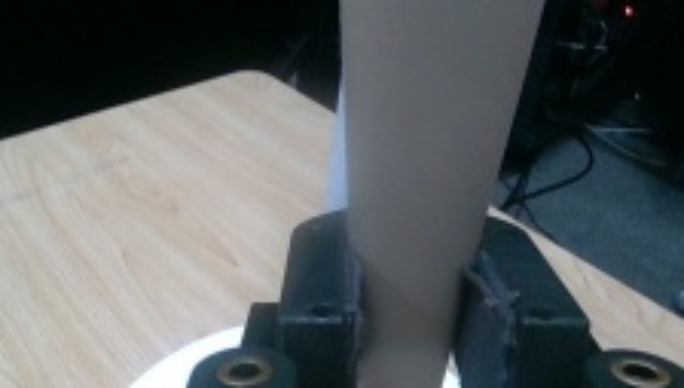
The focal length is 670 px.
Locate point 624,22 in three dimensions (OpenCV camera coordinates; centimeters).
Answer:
(68.8, -41.5, 165.1)

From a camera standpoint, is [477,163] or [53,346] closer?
[477,163]

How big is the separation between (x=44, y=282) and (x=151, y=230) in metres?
0.078

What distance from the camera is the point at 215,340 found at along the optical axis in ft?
1.201

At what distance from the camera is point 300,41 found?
4.762ft

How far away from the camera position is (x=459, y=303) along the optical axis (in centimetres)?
9.2

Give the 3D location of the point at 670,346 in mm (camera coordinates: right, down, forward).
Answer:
(201, 94, 400)

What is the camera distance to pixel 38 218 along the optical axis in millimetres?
453

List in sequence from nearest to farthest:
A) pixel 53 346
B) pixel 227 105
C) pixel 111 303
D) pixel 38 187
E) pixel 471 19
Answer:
pixel 471 19 < pixel 53 346 < pixel 111 303 < pixel 38 187 < pixel 227 105

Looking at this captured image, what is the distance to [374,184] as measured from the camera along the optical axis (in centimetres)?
8.1

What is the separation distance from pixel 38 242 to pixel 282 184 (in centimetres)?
17.8

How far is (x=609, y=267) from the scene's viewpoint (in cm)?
132.5

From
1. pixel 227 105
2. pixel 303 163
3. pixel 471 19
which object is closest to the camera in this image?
pixel 471 19

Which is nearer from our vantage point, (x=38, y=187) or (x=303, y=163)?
(x=38, y=187)

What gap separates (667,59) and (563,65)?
29.0 cm

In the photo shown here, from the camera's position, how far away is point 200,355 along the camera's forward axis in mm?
357

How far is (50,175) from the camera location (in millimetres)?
497

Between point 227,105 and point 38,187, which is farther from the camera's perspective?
point 227,105

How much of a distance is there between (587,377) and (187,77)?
1.342 meters

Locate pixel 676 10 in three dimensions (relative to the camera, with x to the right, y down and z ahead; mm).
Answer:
(803, -439, 1628)

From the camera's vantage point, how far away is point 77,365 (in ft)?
1.160

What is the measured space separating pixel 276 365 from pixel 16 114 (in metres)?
1.232

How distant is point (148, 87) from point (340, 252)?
4.208 ft
